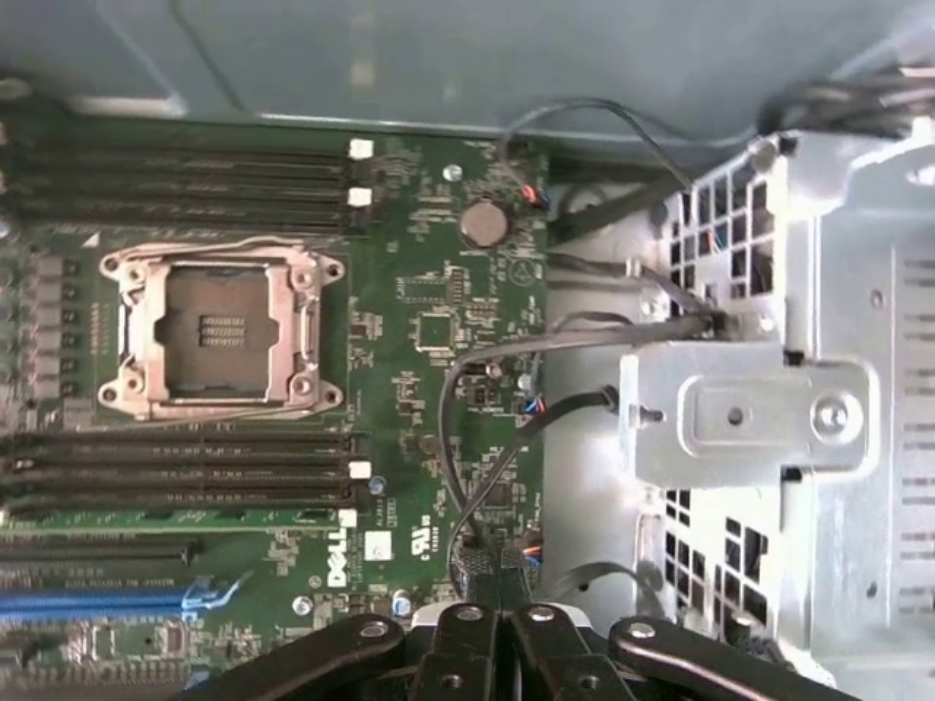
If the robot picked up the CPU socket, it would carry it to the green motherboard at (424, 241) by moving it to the right in the frame.
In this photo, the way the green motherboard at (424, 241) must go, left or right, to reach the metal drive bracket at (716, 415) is right.
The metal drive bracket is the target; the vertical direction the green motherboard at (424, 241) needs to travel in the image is down.
